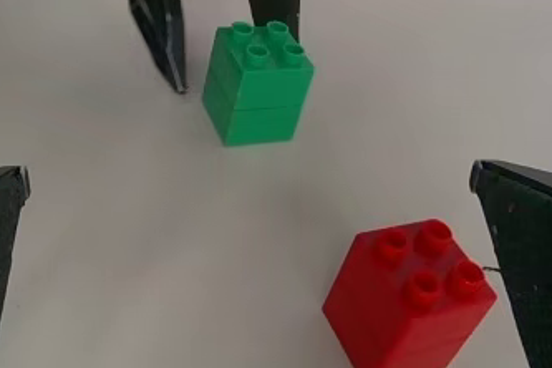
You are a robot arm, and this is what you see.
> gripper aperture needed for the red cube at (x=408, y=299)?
That'd be about 4.7 centimeters.
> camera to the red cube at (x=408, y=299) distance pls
About 17.1 centimeters.
